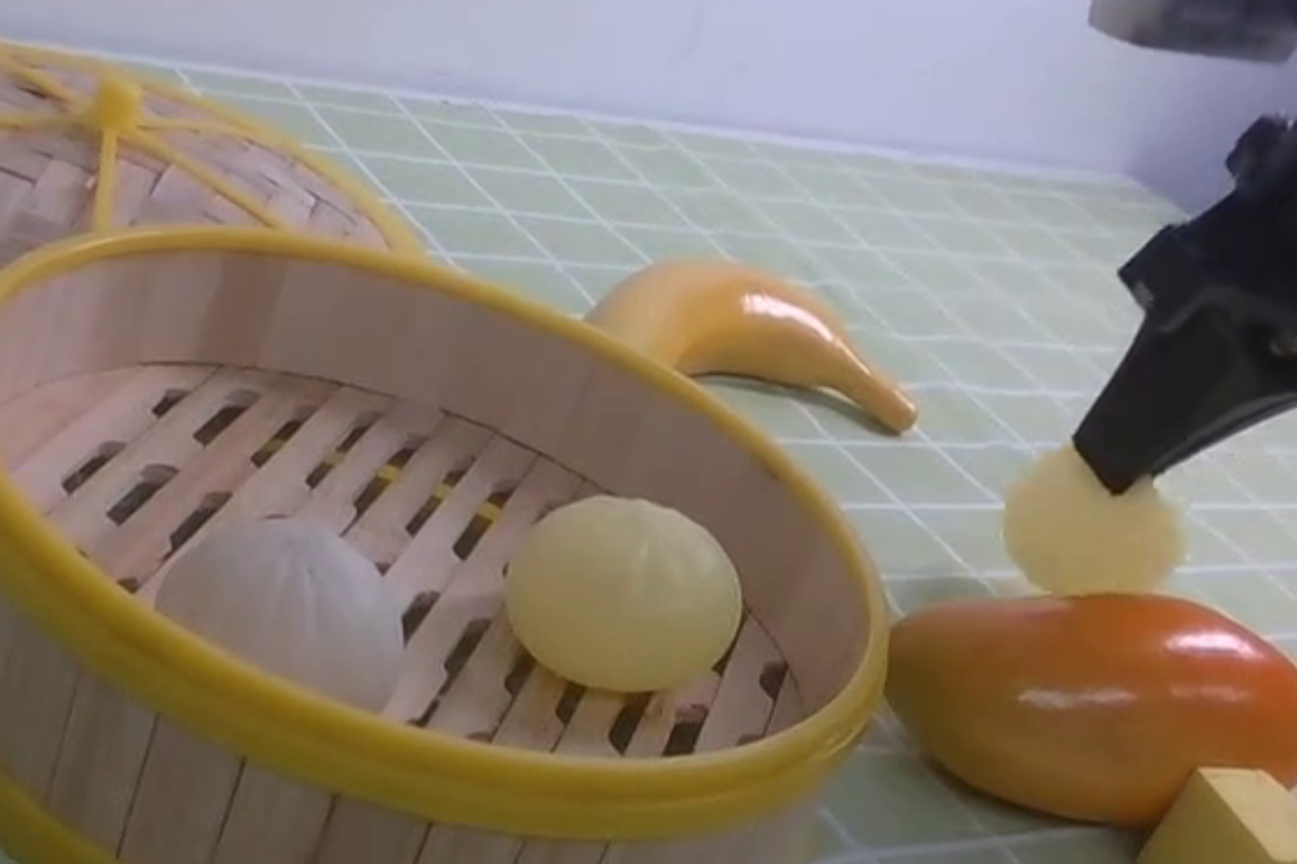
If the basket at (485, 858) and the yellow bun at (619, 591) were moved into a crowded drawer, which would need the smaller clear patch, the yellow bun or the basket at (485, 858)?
the yellow bun
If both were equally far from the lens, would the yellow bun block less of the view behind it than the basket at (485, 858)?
yes
